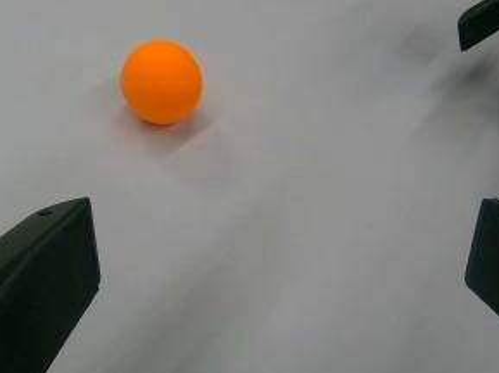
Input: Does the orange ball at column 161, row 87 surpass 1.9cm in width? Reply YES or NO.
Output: YES
